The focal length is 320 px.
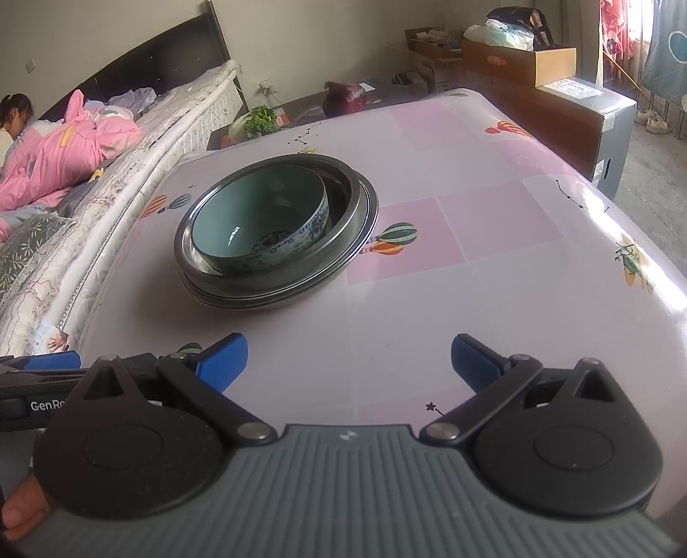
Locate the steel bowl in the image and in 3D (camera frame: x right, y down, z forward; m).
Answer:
(343,202), at (-0.003, -0.050, 0.263)

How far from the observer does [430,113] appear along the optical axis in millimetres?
491

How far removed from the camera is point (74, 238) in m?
0.388

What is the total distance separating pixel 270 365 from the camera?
0.741ft

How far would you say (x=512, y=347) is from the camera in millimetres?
194

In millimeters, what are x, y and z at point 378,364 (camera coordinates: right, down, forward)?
(21, 69, 210)

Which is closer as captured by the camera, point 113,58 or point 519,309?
point 519,309

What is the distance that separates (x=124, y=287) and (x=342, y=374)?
307mm

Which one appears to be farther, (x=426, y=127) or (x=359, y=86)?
(x=359, y=86)

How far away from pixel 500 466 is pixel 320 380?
0.179 metres

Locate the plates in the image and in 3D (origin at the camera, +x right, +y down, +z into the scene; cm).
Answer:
(274,296), at (-5.2, 2.4, 22.6)

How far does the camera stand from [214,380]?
10.0 centimetres

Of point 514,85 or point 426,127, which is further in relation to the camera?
point 514,85

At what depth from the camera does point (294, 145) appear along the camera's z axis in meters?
0.496

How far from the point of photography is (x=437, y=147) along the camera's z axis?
0.400 metres

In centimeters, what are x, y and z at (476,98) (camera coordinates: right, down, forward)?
(26.0, -33.0, 55.0)

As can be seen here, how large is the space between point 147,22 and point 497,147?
2065mm

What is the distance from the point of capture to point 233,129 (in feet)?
2.161

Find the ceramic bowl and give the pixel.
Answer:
[257, 223]

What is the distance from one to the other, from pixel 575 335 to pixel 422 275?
132mm
